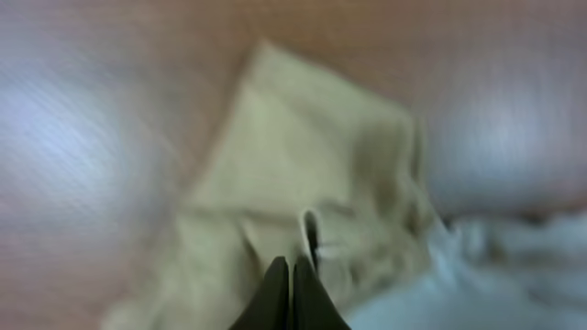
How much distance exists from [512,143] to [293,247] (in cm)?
11.4

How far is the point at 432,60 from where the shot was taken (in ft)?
0.435

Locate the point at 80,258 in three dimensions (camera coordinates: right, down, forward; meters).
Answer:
(-0.082, 0.035, 0.113)

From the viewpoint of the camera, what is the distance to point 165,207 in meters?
0.117

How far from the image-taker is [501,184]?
0.139 metres

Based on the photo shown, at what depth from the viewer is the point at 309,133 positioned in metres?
0.124

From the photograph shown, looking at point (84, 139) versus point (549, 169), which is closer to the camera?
point (84, 139)

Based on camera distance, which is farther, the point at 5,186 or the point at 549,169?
the point at 549,169

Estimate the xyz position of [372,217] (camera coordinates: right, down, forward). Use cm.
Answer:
(3.4, 2.2, 12.8)

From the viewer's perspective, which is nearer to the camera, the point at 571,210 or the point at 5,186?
the point at 5,186

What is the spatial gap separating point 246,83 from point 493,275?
14.3 centimetres

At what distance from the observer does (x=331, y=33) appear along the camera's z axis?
0.412ft

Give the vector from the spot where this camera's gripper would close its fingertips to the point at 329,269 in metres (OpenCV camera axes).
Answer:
(0.016, 0.010, 0.031)

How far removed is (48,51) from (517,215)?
211 millimetres

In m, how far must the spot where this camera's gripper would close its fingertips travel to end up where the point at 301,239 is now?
0.029

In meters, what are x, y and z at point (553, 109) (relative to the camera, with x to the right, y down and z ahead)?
(0.125, -0.027, 0.143)

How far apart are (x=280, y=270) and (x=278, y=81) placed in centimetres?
7.6

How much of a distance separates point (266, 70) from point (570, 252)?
0.553 feet

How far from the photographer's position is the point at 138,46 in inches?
4.49

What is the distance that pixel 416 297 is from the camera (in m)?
0.134

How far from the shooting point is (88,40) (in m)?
0.111

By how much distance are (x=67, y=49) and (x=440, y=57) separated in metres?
0.153

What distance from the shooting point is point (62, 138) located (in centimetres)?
11.1

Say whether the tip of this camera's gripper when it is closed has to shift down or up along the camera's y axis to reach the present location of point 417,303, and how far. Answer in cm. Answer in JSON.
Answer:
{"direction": "down", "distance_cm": 2.9}

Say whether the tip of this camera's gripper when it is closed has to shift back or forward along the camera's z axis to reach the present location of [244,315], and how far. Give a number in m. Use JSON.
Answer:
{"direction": "back", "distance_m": 0.036}
